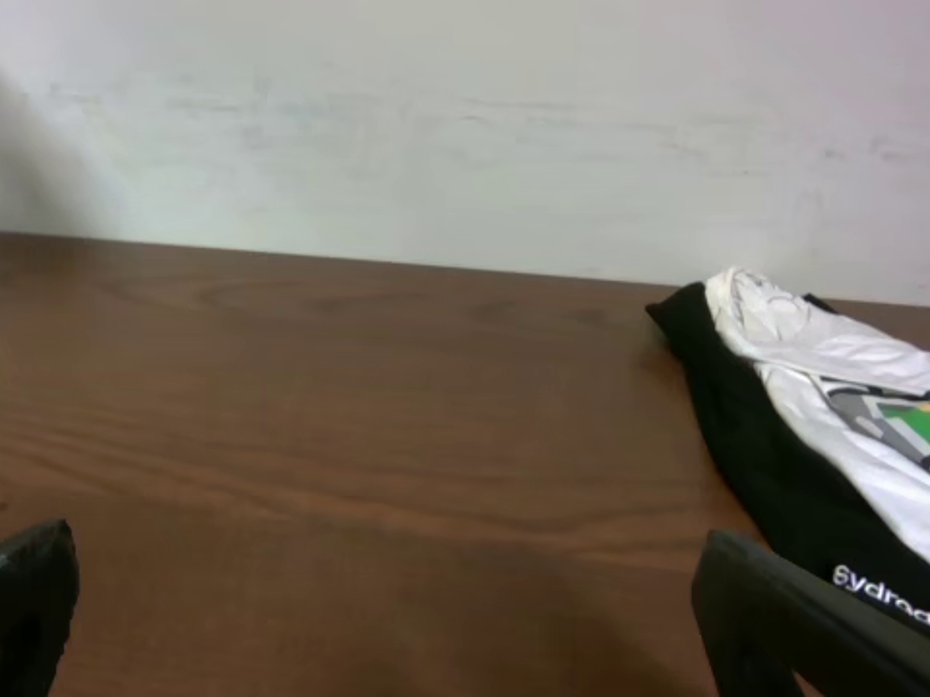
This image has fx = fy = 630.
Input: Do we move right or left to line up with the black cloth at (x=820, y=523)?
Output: From what I can see, right.
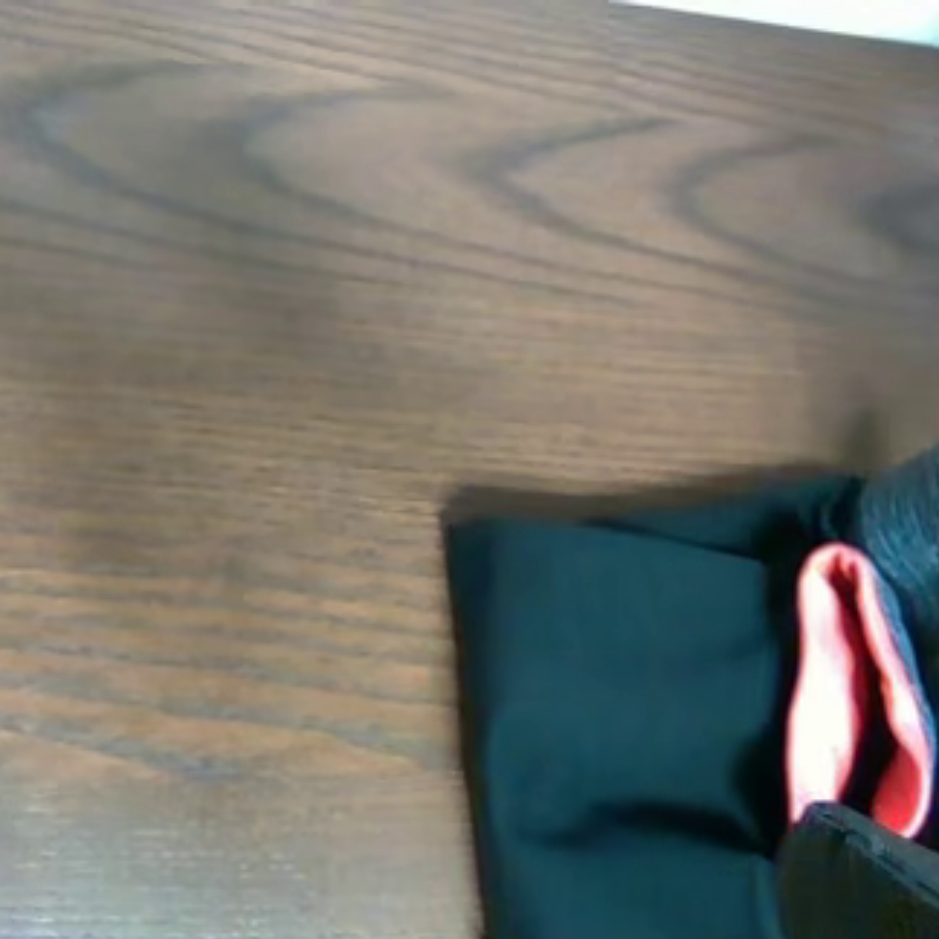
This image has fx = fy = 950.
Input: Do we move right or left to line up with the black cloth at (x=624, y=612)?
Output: From what I can see, right.
